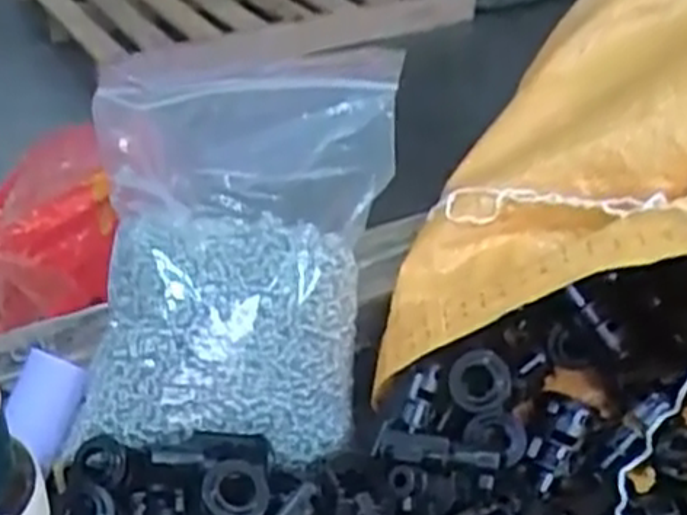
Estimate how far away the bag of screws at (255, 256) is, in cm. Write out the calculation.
Opposite edges: (292, 56), (292, 465)
Physical size ≈ 18.7 cm
Size in the image = 465 − 56 = 409 px
Focal length ≈ 940 px
Distance = focal length × physical size / size in the image = 940 × 18.7 / 409 = 43.0 cm
